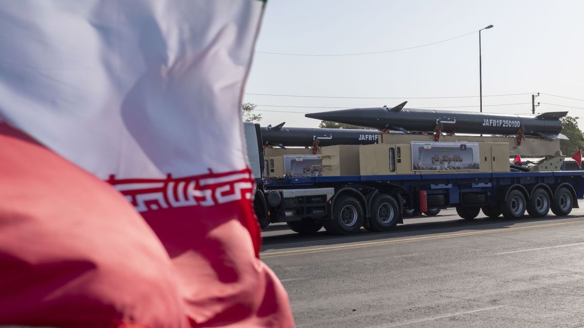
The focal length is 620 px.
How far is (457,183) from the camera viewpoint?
19696 millimetres

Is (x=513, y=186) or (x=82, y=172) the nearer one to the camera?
(x=82, y=172)

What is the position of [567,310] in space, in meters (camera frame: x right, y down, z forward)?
(3.08, 1.64, 6.86)

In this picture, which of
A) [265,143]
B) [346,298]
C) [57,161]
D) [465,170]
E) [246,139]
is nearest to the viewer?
[57,161]

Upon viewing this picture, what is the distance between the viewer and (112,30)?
239 cm

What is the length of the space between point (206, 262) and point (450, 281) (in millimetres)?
6900

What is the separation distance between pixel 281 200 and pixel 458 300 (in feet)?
26.5

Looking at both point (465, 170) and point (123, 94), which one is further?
point (465, 170)

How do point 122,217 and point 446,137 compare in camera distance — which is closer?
point 122,217

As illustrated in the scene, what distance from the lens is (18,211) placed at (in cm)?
178

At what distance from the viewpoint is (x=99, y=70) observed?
92.6 inches

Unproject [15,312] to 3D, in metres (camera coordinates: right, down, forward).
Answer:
(-0.75, 0.40, 1.70)

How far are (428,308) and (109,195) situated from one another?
222 inches

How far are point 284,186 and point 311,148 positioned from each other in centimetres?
1002

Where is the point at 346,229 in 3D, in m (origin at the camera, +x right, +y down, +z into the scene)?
(1.44, 1.72, 16.35)

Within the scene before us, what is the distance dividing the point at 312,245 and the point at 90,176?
1173 cm

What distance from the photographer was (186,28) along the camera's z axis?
2.53 meters

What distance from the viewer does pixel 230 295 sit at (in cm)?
244

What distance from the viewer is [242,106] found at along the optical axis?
2700 millimetres

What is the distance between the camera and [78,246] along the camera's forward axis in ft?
5.95

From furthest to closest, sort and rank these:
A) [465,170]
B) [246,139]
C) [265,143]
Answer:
[265,143] > [465,170] > [246,139]

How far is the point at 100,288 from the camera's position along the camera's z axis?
179cm

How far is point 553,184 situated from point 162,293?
22594 millimetres
